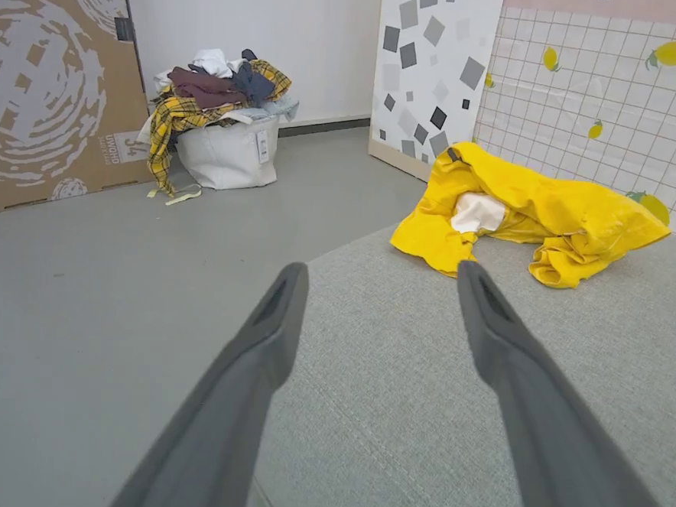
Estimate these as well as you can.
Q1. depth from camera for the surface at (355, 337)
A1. 31.6 cm.

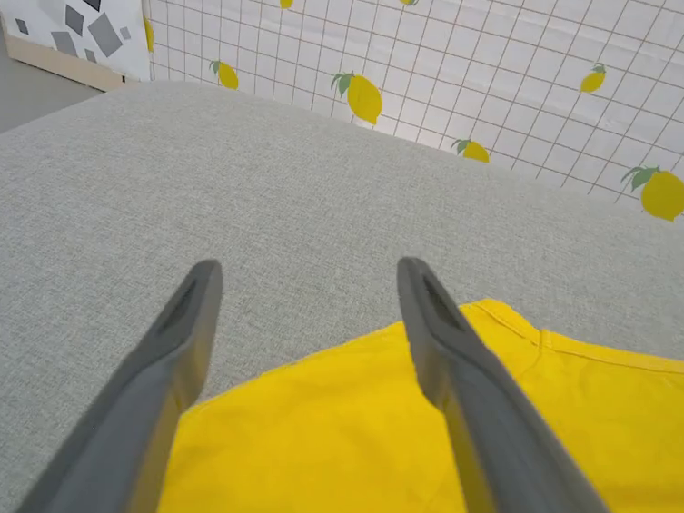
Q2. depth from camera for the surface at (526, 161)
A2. 89.3 cm.

